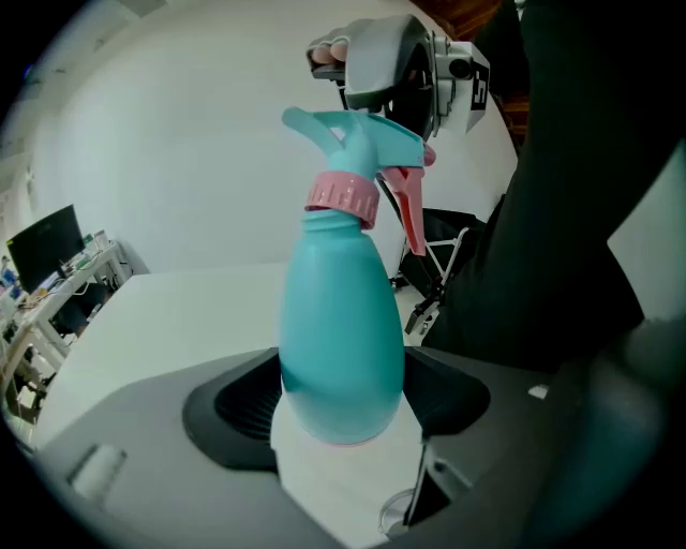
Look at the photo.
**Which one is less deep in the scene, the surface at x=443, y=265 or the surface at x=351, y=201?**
The surface at x=351, y=201

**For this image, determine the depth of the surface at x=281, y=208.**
Approx. 0.968m

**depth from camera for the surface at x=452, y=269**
Approx. 0.877m

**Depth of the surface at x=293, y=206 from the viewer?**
Approx. 0.981m

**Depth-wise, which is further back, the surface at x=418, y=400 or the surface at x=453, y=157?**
The surface at x=453, y=157

